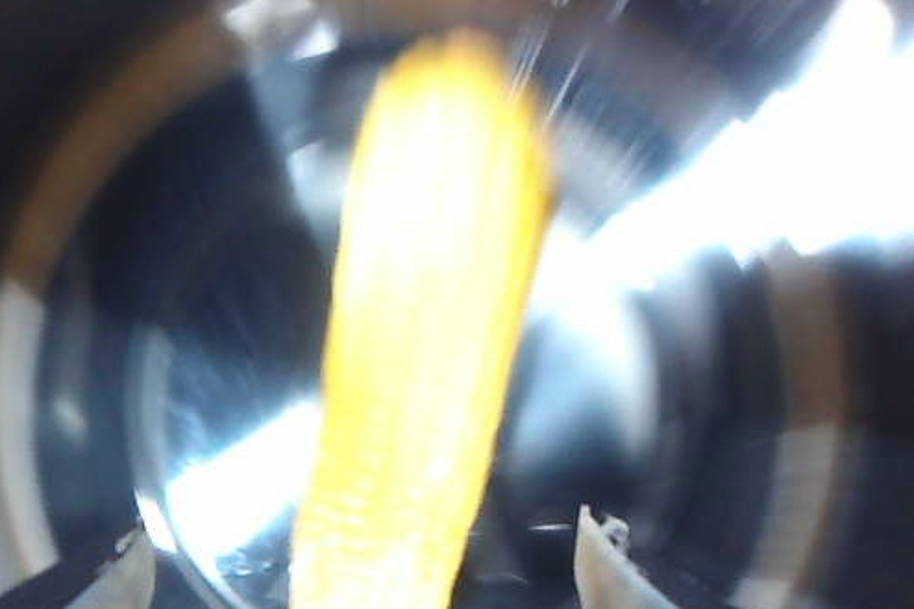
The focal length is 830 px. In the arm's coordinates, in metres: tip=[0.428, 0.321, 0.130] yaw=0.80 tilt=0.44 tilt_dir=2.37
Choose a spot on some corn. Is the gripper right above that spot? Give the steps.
Corn: at (422, 365)
Spot straight below the gripper: (376, 519)
Error right in the picture: about 0.009 m
Error up in the picture: about 0.031 m
Picture right, in the arm's axes = (cos(yaw), sin(yaw)) = (cos(0.80), sin(0.80)) = (0.697, 0.717)
Picture up, in the arm's axes = (-sin(yaw), cos(yaw)) = (-0.717, 0.697)
Move = error right * picture right + error up * picture up = 0.009 * (0.697, 0.717) + 0.031 * (-0.717, 0.697) = (-0.016, 0.028) m
Goal = tip + move = (0.428, 0.321) + (-0.016, 0.028) = (0.412, 0.349) m
Length of the move = sqrt((-0.016)^2 + 0.028^2) = 0.032 m
Lined up (within 0.02 m)? 0.032 >= 0.02, so no
